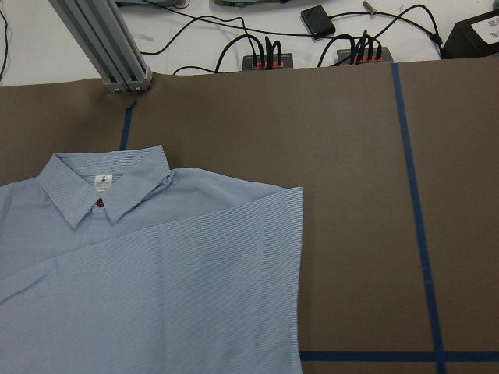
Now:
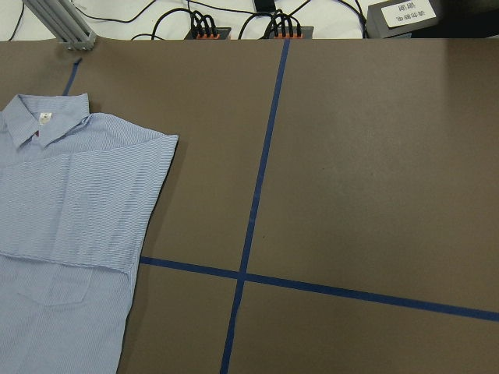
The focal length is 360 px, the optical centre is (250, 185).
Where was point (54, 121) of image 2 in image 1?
[120, 184]
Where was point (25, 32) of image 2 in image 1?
[17, 74]
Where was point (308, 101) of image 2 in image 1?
[443, 132]
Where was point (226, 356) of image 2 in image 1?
out of view
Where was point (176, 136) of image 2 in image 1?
[301, 189]
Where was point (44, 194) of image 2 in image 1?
[133, 285]
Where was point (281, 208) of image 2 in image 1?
[460, 263]
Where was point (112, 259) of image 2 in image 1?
[263, 362]
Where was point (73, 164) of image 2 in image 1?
[164, 239]
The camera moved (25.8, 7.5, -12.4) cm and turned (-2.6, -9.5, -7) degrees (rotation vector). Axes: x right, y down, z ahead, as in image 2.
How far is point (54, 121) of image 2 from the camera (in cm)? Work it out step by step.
Same point in image 1: (120, 184)
Lens distortion: small
With the camera's turn undone = (120, 184) rotated by (2.6, 9.5, 7) degrees = (186, 156)
Disparity in x = 186 − 54 = 132 px
Pixels from centre = 186 − 250 = -64 px
Depth = (focal length × move right − pixels from centre × move ahead) ÷ disparity = (360 × 25.8 − (-64) × (-12.4)) ÷ 132 = (9288 − 793.6) ÷ 132 = 8494.4 ÷ 132 = 64.4 cm
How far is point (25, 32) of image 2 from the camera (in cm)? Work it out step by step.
Same point in image 1: (17, 74)
Lens distortion: small
With the camera's turn undone = (17, 74) rotated by (2.6, 9.5, 7) degrees = (106, 44)
Disparity in x = 106 − 25 = 81 px
Pixels from centre = 106 − 250 = -144 px
Depth = (focal length × move right − pixels from centre × move ahead) ÷ disparity = (360 × 25.8 − (-144) × (-12.4)) ÷ 81 = (9288 − 1785.6) ÷ 81 = 7502.4 ÷ 81 = 92.6 cm
